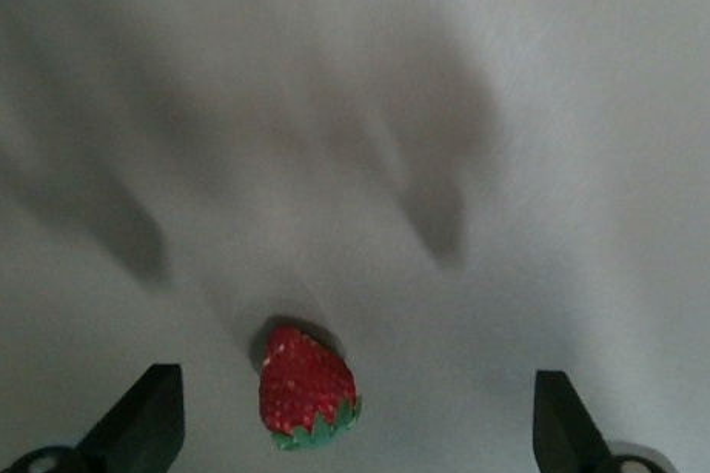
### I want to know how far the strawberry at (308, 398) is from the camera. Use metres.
0.171 m

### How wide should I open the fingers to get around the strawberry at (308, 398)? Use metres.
0.028 m

